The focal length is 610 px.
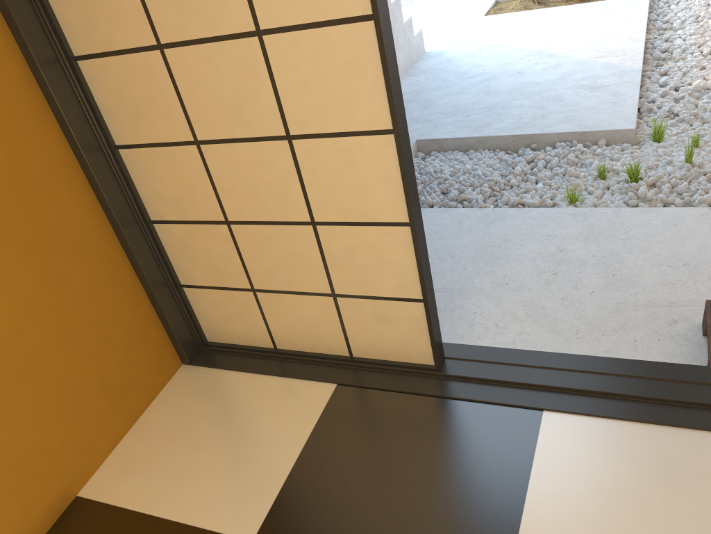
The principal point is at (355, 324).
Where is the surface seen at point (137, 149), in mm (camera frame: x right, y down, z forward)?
(-651, -523, 1833)

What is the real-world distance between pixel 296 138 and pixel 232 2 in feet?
1.12

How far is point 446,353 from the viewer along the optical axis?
2.03 metres

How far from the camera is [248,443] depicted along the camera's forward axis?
1.91 metres

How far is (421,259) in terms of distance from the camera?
1696 mm

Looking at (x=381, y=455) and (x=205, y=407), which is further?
(x=205, y=407)

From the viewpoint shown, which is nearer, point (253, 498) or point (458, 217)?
point (253, 498)

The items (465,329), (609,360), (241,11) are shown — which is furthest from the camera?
(465,329)

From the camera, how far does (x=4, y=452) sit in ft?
5.44

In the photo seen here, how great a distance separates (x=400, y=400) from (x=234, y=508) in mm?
590

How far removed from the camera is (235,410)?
2.04 metres

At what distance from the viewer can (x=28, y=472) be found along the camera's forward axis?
1729 millimetres

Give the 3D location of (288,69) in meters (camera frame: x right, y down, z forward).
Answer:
(-0.16, -0.62, 1.49)

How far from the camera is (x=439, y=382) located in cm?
193

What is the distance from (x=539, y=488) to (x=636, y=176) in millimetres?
1916

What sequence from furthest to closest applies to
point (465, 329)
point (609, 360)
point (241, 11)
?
point (465, 329) → point (609, 360) → point (241, 11)

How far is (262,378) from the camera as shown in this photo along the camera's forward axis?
7.02 feet

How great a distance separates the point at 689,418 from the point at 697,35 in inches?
150

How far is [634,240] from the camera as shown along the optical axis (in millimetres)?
2528

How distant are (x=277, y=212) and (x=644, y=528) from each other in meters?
1.26

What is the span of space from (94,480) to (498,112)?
303 cm

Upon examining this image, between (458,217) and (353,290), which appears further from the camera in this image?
(458,217)

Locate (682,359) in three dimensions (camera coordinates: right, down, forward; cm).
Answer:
(106, 11, 198)
